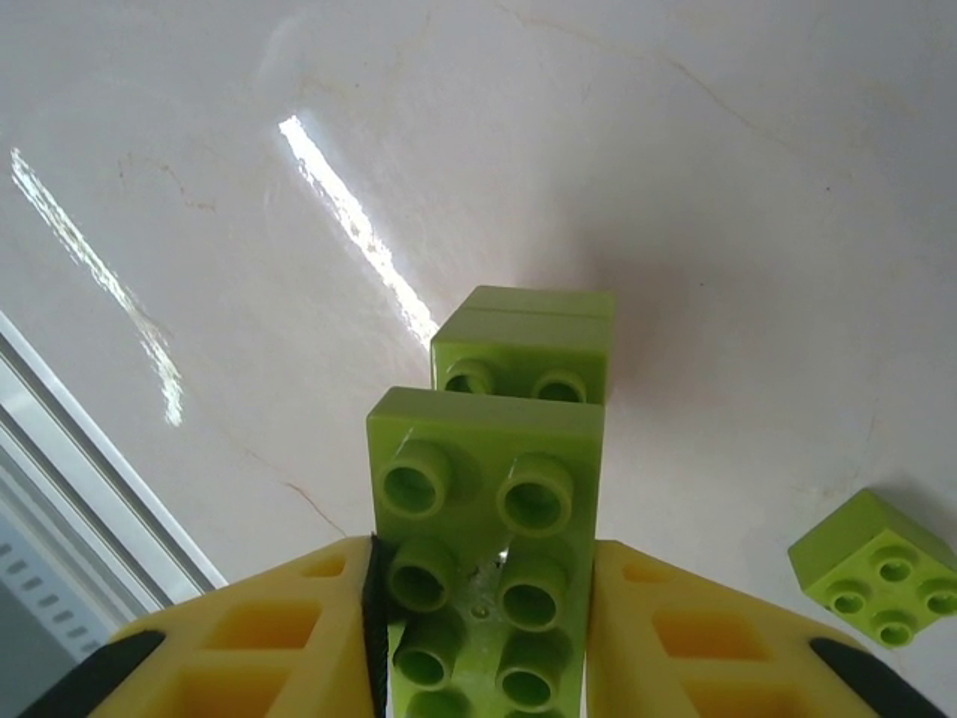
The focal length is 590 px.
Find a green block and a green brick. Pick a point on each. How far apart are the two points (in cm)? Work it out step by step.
Green block: pixel (869, 564), depth ≈ 16.2 cm
Green brick: pixel (486, 352), depth ≈ 10.5 cm
Difference across the image ≈ 12.3 cm
Depth difference = 16.2 − 10.5 = 5.7 cm
Total distance = √(difference across the image² + depth difference²) = √(12.3² + 5.7²) = 13.6 cm
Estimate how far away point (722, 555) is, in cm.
19.5
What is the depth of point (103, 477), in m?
0.255
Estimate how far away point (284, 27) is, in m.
0.163
